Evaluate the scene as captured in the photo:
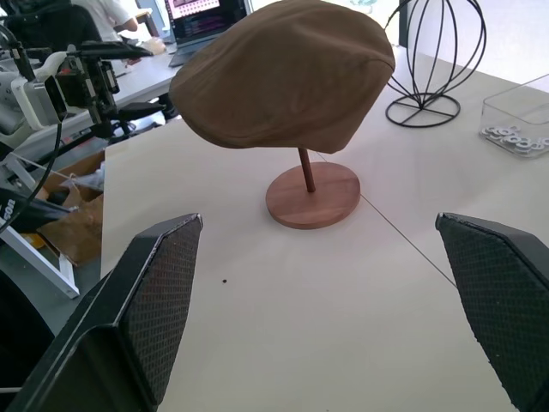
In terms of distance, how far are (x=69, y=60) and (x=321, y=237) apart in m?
0.370

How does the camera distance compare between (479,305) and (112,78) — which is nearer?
(479,305)

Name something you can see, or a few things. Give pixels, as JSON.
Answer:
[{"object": "black wire head stand", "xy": [433, 60]}]

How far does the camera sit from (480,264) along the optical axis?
0.082 meters

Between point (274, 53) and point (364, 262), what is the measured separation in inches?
10.10

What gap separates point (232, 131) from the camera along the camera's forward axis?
0.351 m

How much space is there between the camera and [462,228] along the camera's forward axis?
0.090 meters

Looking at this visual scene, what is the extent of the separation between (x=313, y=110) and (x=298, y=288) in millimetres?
206

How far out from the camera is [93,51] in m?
0.383

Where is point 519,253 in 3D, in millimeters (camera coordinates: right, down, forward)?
(52, 10, 70)

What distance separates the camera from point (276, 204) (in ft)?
1.697

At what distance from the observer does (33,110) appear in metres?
0.354

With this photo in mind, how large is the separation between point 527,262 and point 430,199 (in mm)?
431

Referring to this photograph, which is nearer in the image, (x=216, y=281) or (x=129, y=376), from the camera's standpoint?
(x=129, y=376)

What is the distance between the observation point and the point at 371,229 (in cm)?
44.7

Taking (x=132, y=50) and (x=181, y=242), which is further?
(x=132, y=50)

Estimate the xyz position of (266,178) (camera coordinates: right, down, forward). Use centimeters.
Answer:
(-0.8, -4.8, 58.8)

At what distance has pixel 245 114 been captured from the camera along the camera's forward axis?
0.345m
